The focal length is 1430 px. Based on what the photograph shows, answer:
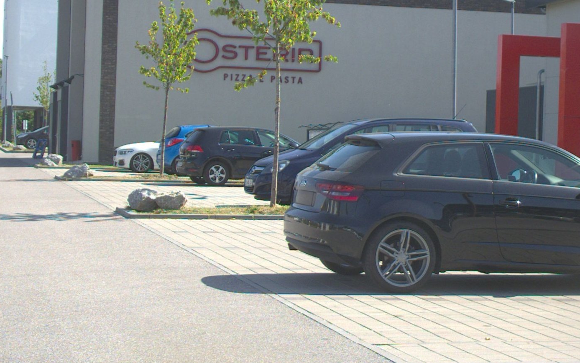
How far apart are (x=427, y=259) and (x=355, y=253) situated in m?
0.64

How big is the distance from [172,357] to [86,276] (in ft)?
16.4

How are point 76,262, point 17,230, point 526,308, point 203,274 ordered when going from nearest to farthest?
1. point 526,308
2. point 203,274
3. point 76,262
4. point 17,230

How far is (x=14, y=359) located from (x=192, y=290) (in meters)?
3.84

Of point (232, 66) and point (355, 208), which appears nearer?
point (355, 208)

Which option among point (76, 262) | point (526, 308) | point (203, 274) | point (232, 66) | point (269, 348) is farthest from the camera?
point (232, 66)

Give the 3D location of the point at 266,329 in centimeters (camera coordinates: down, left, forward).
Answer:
(107, 17, 1043)

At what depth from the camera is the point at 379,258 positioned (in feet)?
40.6

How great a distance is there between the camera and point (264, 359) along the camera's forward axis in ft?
29.6

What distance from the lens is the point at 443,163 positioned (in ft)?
45.6

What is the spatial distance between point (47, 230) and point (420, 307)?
903 centimetres

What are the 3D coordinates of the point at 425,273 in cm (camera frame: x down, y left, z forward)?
(80, -118, 1256)

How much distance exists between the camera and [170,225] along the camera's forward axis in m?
20.9

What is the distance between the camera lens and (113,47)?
48.4m

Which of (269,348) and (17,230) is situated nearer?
(269,348)

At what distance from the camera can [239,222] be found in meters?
21.9

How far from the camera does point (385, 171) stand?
1247 centimetres

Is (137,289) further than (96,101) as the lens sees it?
No

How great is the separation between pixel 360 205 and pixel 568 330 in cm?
231

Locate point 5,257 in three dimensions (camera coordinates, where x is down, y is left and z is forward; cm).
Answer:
(84, 316, 1592)

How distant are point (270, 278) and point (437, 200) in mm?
2208

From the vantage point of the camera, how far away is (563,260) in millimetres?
12765

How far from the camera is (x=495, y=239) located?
12544 millimetres
